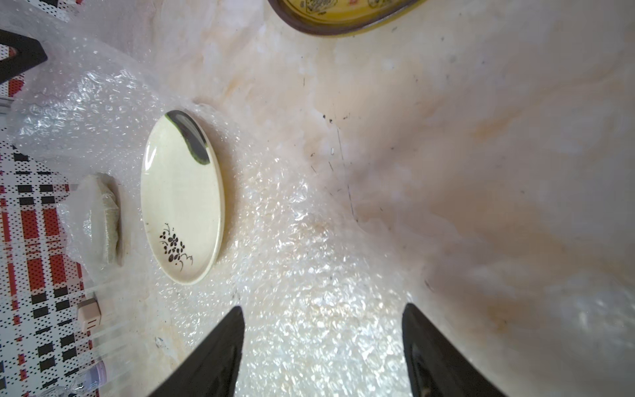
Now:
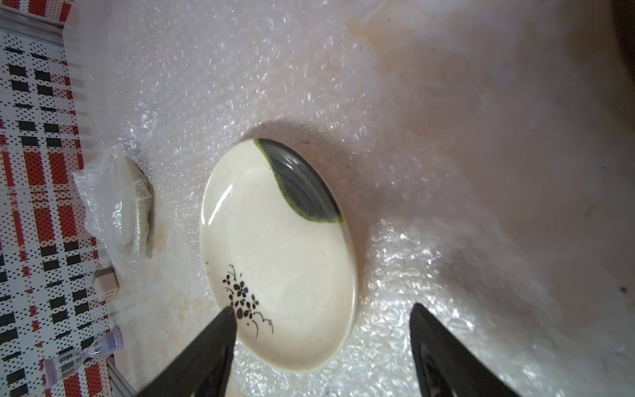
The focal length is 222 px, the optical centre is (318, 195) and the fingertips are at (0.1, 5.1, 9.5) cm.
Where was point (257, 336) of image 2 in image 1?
[181, 269]
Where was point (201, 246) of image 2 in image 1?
[143, 210]
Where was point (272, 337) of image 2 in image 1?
[191, 267]
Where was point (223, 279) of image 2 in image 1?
[160, 235]
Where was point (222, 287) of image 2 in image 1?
[159, 241]
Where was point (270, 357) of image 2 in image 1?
[187, 279]
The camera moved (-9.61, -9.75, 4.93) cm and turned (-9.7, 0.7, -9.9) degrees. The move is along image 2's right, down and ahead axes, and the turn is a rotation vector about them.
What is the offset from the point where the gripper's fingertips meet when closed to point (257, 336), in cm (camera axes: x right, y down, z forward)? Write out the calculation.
In image 1: (181, 269)
Lens distortion: small
Without the rotation = (181, 269) rotated by (9.7, -0.7, 9.9) degrees = (174, 206)
Disparity in y = 206 − 336 = -130 px
Pixels from centre = 206 − 195 = 11 px
Depth = (focal length × move down − pixels from centre × move ahead) / disparity = (222 × (-9.75) − 11 × 4.93) / (-130) = (-2164.5 − 54.23) / (-130) = -2218.73 / (-130) = 17.1 cm
Right of the camera ≈ -4.7 cm
Down from the camera ≈ 10.1 cm
From the fingertips = (right, down, depth) − fingertips = (-4.7, 10.1, 17.1) − (0.1, 5.1, 9.5) = (-4.8, 5.0, 7.6) cm
Would closing now pinch that exact spot? no
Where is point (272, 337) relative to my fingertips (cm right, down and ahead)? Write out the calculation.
In image 1: (191, 267)
Lens distortion: small
Without the rotation = (191, 267) rotated by (9.7, -0.7, 9.9) degrees = (184, 206)
Disparity in y = 206 − 337 = -131 px
Pixels from centre = 206 − 195 = 11 px
Depth = (focal length × move down − pixels from centre × move ahead) / disparity = (222 × (-9.75) − 11 × 4.93) / (-131) = (-2164.5 − 54.23) / (-131) = -2218.73 / (-131) = 16.9 cm
Right of the camera ≈ -3.5 cm
Down from the camera ≈ 10.1 cm
From the fingertips = (right, down, depth) − fingertips = (-3.5, 10.1, 16.9) − (0.1, 5.1, 9.5) = (-3.6, 5.0, 7.4) cm
Would closing now pinch that exact spot? no
